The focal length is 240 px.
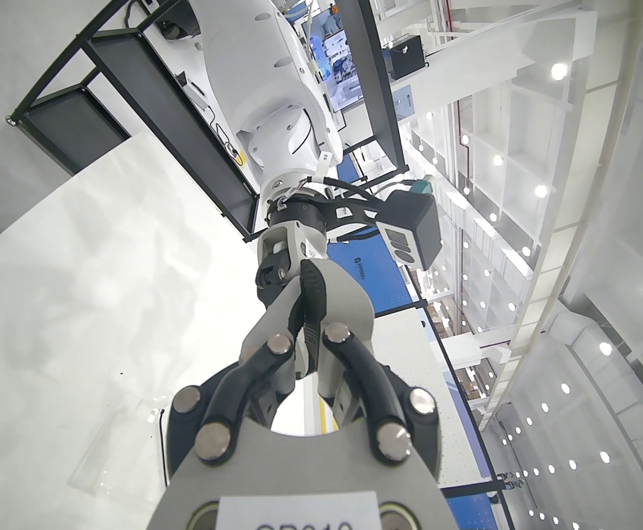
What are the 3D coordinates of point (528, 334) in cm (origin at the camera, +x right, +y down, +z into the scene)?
(350.2, 112.3, 381.6)

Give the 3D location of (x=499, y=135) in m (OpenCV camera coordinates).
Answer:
(2.599, -1.819, 3.225)

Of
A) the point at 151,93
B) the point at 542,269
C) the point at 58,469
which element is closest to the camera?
the point at 58,469

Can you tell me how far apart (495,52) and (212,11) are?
3.176m

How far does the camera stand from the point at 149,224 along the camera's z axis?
344 millimetres

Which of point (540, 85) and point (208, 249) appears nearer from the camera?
point (208, 249)

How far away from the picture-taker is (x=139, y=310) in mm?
292

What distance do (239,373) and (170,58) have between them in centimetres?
210.8

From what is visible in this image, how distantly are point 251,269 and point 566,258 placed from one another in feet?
13.003

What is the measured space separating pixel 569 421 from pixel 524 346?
4.091 ft

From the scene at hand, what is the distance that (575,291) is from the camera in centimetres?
294.4

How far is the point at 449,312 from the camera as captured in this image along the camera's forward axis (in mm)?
5434

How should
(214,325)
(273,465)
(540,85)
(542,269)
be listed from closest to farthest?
(273,465) → (214,325) → (540,85) → (542,269)

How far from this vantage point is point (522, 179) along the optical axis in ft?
10.158

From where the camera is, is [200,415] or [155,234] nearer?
[200,415]

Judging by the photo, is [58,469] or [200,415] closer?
[200,415]

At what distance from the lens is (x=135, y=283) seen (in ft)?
0.980

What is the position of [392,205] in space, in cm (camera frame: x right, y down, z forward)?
(5.8, -4.3, 17.9)

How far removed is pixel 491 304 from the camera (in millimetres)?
4766

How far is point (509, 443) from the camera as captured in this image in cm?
484.8

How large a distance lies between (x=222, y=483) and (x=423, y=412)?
0.054 metres

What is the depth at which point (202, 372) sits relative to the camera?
0.349m

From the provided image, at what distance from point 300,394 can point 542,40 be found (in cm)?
349.4
